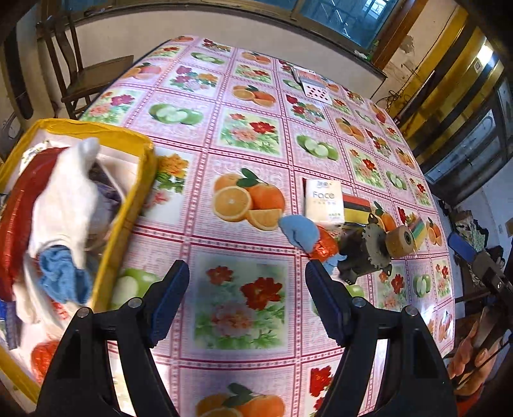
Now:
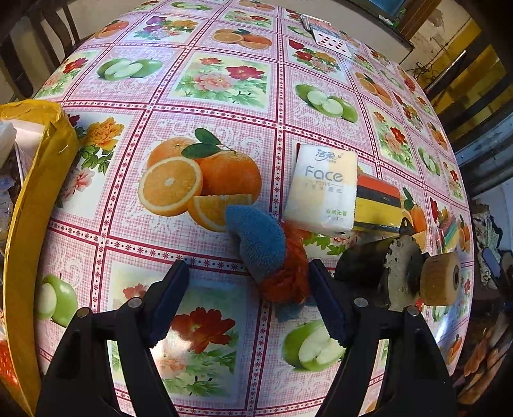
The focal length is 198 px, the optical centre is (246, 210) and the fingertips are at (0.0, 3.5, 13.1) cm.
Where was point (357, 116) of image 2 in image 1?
[337, 155]
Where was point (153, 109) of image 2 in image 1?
[208, 151]
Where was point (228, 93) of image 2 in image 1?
[255, 144]
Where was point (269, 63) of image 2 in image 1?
[276, 119]
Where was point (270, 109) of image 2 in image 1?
[283, 156]
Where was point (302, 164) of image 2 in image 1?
[310, 190]
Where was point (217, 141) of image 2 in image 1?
[256, 177]
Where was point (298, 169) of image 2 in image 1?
[308, 193]
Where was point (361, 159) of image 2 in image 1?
[342, 185]
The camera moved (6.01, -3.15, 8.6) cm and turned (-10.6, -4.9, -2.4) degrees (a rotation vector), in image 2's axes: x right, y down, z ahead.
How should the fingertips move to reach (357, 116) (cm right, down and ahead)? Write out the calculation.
Same point in image 1: (337, 155)
Lens distortion: too large to triangulate
Depth by eye ≈ 20.3 cm
Right of the camera ≈ 14.1 cm
Down from the camera ≈ -12.0 cm
Offset = (right, down, depth) - fingertips = (14.1, -12.0, 20.3) - (0.0, 3.5, 13.1) = (14.1, -15.5, 7.2) cm
Would the fingertips close on that exact spot? no
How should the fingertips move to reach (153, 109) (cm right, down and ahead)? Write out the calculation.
Same point in image 1: (208, 151)
Lens distortion: too large to triangulate
Depth by eye ≈ 15.0 cm
Right of the camera ≈ -8.6 cm
Down from the camera ≈ -9.3 cm
Offset = (right, down, depth) - fingertips = (-8.6, -9.3, 15.0) - (0.0, 3.5, 13.1) = (-8.6, -12.8, 1.9) cm
Would the fingertips close on that exact spot? no
